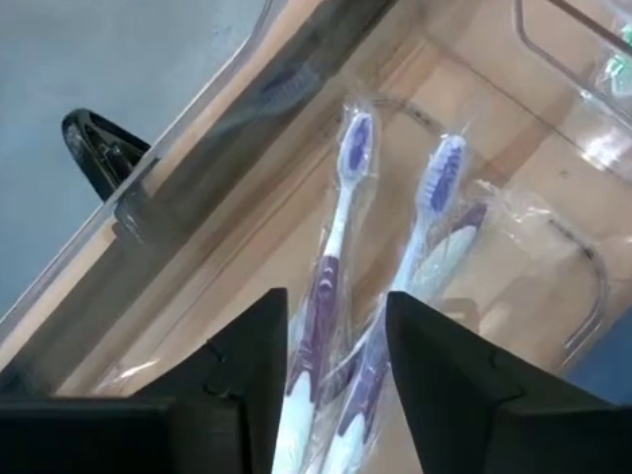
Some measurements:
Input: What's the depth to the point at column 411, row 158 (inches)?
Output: Estimated at 7.8 in.
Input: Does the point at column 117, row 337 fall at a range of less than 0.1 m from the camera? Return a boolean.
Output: False
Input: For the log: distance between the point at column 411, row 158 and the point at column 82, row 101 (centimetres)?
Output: About 123.0 cm apart.
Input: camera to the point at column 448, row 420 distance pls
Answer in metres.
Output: The point at column 448, row 420 sits about 0.073 m away.
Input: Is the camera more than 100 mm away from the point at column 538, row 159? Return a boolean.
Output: True
